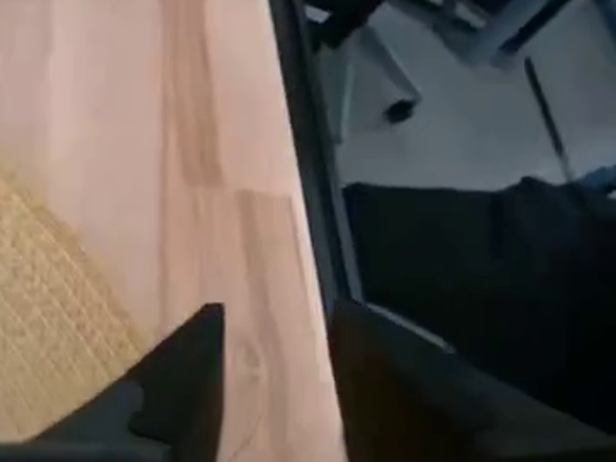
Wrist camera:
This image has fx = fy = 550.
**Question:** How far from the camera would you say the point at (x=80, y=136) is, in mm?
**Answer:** 152

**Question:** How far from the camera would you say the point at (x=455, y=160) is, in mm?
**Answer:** 1229

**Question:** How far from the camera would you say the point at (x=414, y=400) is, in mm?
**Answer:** 72

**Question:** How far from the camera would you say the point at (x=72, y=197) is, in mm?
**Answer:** 144

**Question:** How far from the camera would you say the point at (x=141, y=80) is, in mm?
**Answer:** 172

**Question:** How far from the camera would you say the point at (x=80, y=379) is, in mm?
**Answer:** 129

